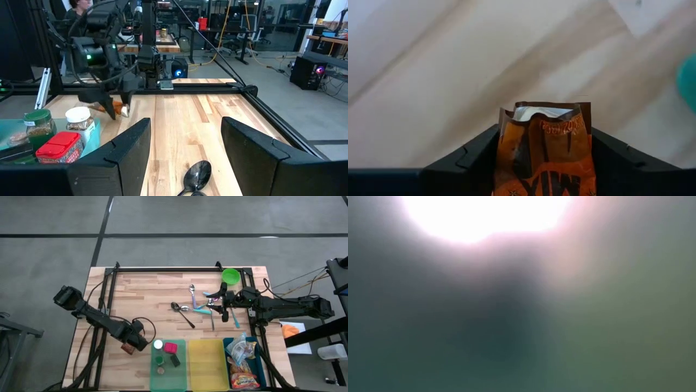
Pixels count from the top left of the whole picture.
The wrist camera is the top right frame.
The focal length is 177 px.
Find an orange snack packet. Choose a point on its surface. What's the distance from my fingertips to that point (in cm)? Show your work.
Where the fingertips would meet: at (539, 130), depth ≈ 11.0 cm
Orange snack packet: at (545, 155), depth ≈ 7.8 cm
Forward = object depth − fingertip depth = 7.8 − 11.0 = -3.2 cm
Right of the fingertips ≈ -0.1 cm
Down from the fingertips ≈ 0.6 cm
Total distance = √(forward² + right² + down²) = √((-3.2)² + (-0.1)² + 0.6²) = 3.3 cm
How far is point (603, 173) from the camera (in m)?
0.076
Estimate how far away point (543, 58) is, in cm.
12.4
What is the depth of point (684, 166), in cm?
13.6
